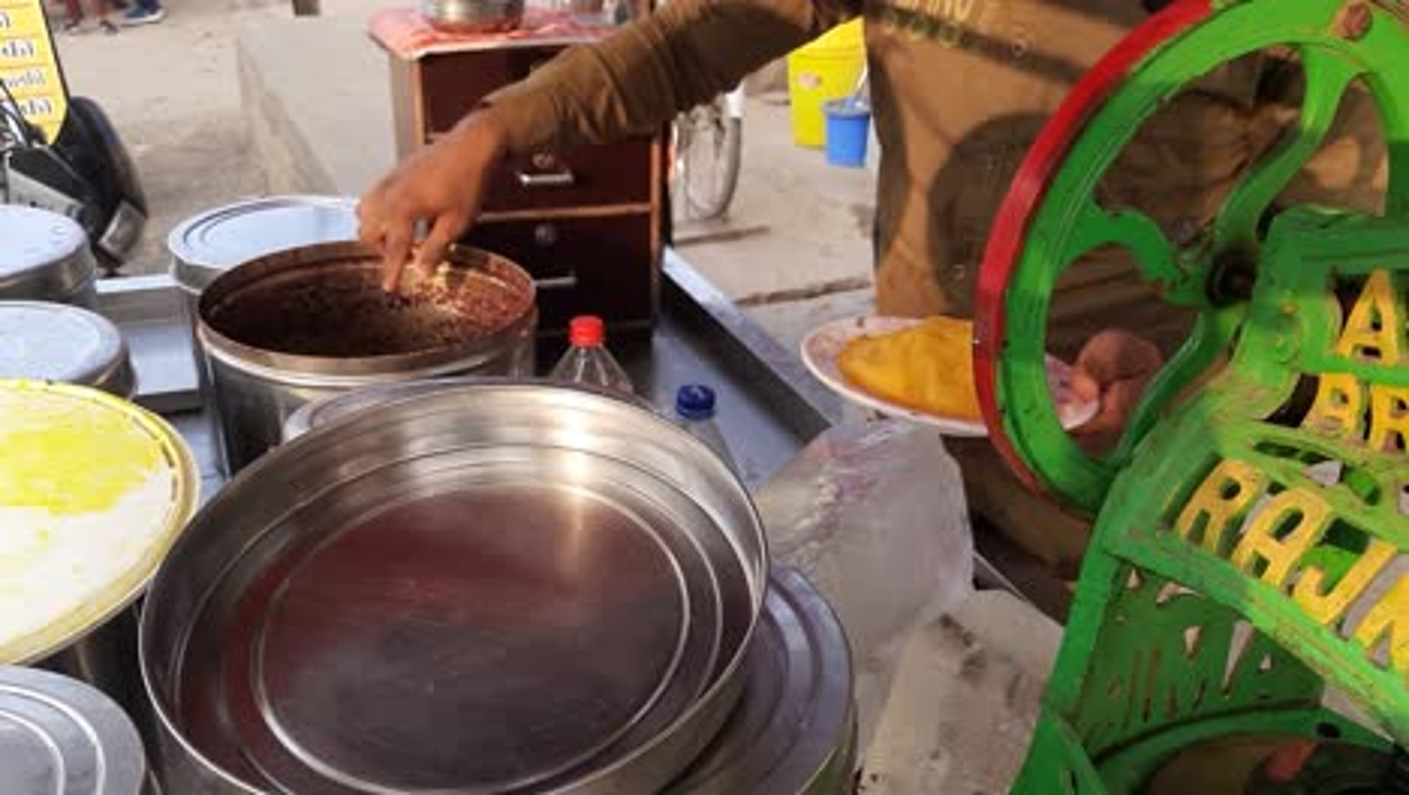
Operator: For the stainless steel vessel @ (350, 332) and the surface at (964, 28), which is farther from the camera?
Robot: surface at (964, 28)
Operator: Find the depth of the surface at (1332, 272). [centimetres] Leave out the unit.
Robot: 103.5
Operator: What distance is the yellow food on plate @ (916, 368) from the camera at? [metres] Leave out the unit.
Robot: 1.334
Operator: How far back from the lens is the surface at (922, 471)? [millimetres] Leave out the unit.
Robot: 1371
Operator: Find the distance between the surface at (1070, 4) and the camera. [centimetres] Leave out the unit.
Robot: 156.3
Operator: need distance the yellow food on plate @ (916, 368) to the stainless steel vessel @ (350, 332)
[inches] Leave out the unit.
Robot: 16.5
